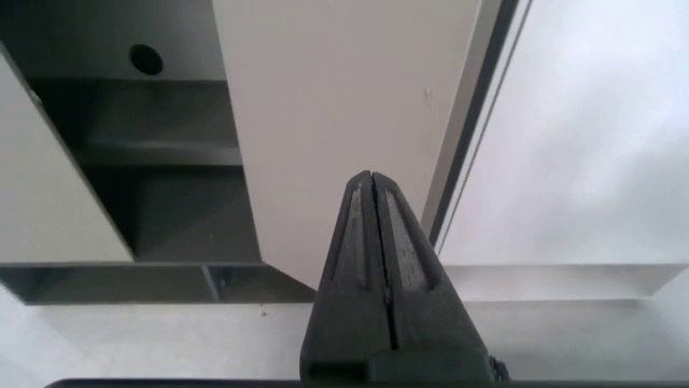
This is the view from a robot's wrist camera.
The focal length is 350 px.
Prompt: distance from the spot at (240, 246) to the spot at (649, 129) (inches)?
Response: 19.5in

Prompt: Tell me the distance from the camera to the spot at (240, 246). [inches]
Response: 19.1in

Prompt: depth from camera for the spot at (201, 255)
[inches]
Response: 18.7in

Prompt: what's the gap in depth from the spot at (71, 139) to the spot at (520, 362)
[inches]
Response: 4.2in

Prompt: What distance is the spot at (652, 241) from the camera at (inches)?
Response: 19.4in

Prompt: What depth does the camera see the spot at (649, 129) at (inches)?
Response: 14.3in

Prompt: What distance separates the spot at (584, 72) from the camera (inches)?
Response: 12.4in

